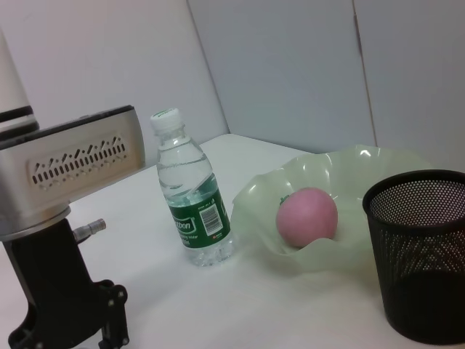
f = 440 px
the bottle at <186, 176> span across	5.8 cm
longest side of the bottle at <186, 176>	18.0 cm
